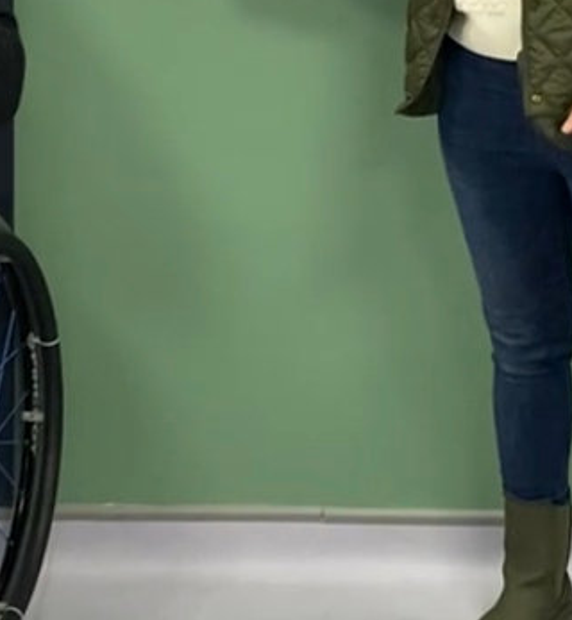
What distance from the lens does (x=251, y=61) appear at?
235 cm

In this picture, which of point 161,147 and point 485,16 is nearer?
point 485,16

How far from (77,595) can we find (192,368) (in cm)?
34

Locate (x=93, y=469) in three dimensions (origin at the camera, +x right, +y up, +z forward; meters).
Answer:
(-0.26, -0.22, 2.53)

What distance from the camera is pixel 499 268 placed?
2.11 metres

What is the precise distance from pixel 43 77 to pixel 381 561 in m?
0.81

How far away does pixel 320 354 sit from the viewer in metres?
2.47

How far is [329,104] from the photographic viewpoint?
2.37 m

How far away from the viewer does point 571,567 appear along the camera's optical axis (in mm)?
2513

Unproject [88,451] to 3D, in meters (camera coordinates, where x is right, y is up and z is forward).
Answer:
(-0.27, -0.19, 2.53)

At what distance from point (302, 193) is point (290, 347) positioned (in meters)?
0.21

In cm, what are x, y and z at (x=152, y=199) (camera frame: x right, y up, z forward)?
(-18, 15, 241)

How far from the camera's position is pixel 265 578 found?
2522 millimetres

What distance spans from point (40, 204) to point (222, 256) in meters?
0.25

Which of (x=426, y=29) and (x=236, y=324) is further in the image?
(x=236, y=324)

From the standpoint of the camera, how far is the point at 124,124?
93.7 inches

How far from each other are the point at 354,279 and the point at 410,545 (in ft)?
1.26

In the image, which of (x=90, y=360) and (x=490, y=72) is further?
(x=90, y=360)

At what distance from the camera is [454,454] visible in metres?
2.50

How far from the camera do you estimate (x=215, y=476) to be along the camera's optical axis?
8.29ft

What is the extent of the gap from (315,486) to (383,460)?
0.10m
